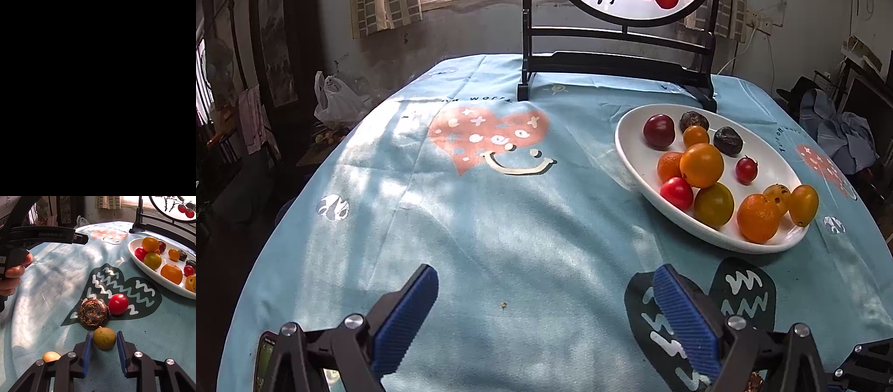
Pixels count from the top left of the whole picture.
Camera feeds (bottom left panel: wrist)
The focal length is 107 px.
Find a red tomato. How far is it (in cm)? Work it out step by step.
Position in the image: (117, 304)
Edges: (117, 294), (118, 315)
Span in pixels = sqrt((118 - 117)^2 + (315 - 294)^2) = 21 px
Real span ≈ 3.0 cm
Distance from the camera = focal length * real span / span in pixels = 107 * 3.0 / 21 = 15.3 cm
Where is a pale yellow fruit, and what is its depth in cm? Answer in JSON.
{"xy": [51, 356], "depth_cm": 9.6}
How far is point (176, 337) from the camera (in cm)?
12.4
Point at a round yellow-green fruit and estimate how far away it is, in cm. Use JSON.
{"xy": [104, 338], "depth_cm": 11.1}
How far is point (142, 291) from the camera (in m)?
0.174
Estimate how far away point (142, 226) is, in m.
0.395
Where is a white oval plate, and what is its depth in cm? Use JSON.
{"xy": [158, 279], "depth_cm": 15.8}
